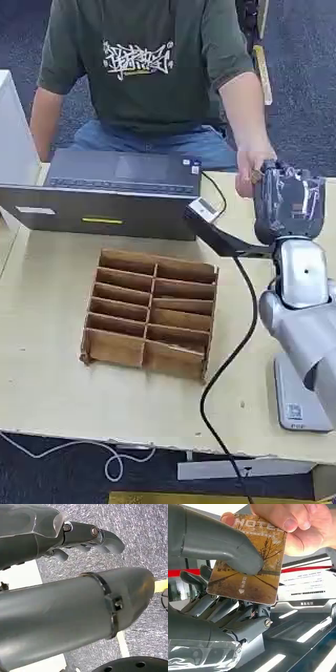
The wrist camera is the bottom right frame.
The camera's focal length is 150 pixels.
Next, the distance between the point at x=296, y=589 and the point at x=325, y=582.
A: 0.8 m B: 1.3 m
B
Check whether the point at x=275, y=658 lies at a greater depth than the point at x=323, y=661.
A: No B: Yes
B
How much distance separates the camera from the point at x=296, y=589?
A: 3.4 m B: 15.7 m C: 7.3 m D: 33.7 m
C
